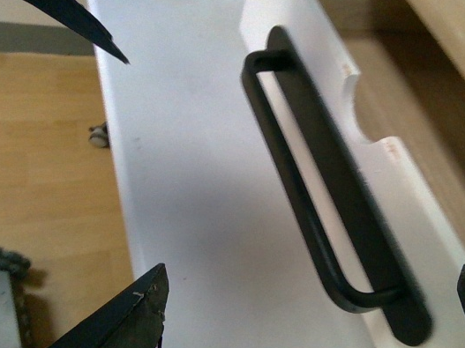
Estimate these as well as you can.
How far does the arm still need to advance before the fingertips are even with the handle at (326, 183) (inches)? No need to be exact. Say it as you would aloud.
Four inches.
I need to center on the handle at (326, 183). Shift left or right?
Right.
